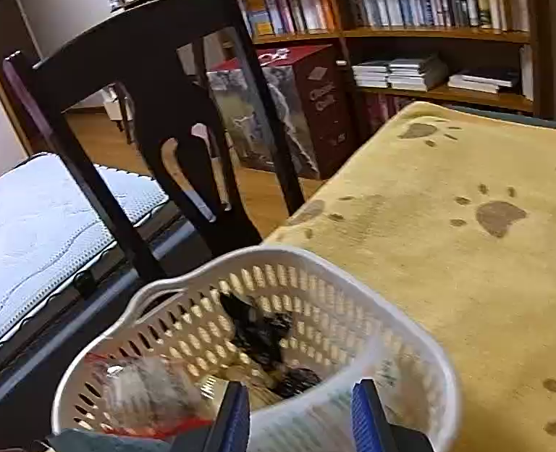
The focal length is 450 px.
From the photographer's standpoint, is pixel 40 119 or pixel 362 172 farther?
pixel 40 119

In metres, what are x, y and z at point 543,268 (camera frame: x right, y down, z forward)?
(0.184, 0.025, 0.270)

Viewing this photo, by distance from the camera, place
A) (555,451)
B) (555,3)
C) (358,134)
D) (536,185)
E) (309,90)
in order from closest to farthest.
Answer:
(555,451), (536,185), (555,3), (309,90), (358,134)

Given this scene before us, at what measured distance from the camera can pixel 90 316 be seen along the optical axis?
112.3 cm

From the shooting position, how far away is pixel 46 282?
1.158m

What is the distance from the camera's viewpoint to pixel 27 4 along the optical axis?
4.447 metres

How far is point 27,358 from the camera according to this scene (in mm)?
1044

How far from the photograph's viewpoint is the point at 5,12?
427.3 centimetres

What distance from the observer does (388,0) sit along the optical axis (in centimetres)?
158.5

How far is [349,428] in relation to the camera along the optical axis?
0.170m

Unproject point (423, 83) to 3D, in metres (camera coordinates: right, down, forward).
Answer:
(0.563, -0.576, 1.642)

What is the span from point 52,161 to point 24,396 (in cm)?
145.5

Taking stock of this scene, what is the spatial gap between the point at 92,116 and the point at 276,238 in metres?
4.558

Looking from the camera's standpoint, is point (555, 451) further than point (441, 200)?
No

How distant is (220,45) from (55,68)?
193.5 cm

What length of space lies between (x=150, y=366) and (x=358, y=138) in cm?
195.8

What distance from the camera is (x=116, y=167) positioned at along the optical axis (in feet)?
9.554

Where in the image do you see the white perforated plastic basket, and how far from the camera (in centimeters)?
[428, 379], 17.7 centimeters
